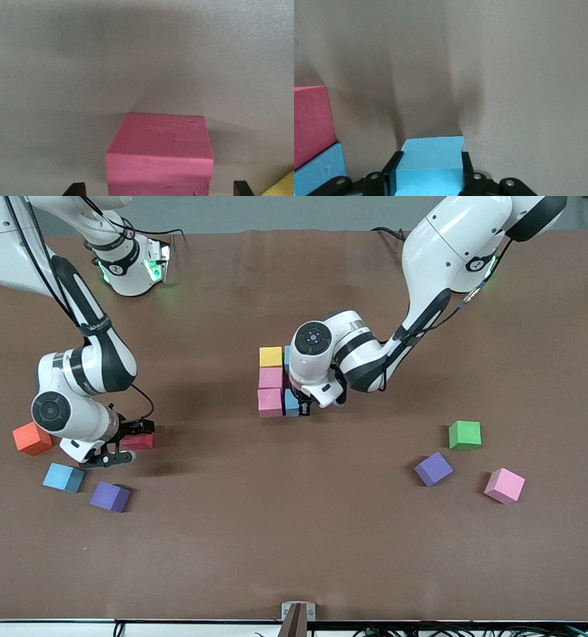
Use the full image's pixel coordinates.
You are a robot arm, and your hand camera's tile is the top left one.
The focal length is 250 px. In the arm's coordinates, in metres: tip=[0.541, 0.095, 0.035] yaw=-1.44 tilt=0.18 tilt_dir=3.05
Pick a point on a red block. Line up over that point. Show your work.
Red block: pixel (161, 183)
Spot straight below the gripper: (160, 185)
Offset right in the image: about 0.002 m
Offset up in the image: about 0.015 m
Image right, in the arm's axes = (cos(yaw), sin(yaw)) = (cos(-1.44), sin(-1.44)) = (0.130, -0.991)
Image up, in the arm's axes = (-sin(yaw), cos(yaw)) = (0.991, 0.130)
Move = offset right * image right + offset up * image up = 0.002 * (0.130, -0.991) + 0.015 * (0.991, 0.130) = (0.015, 0.000) m
Goal = tip + move = (0.541, 0.095) + (0.015, 0.000) = (0.556, 0.095) m
Distance to move = sqrt(0.015^2 + 0.000^2) = 0.015 m
Lined up already (within 0.02 m)? 0.015 < 0.02, so yes
